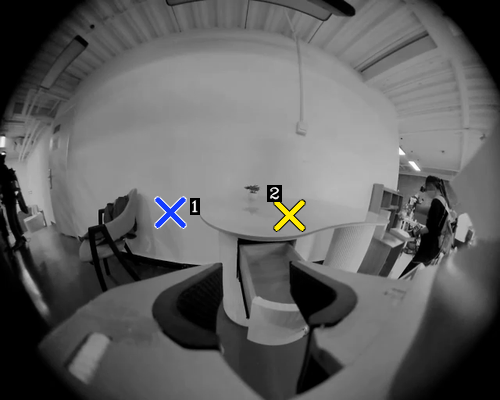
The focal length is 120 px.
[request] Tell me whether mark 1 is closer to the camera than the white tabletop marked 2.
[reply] no
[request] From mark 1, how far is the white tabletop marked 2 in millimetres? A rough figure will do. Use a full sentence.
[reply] The straight-line distance between mark 1 and the white tabletop marked 2 is 877 mm.
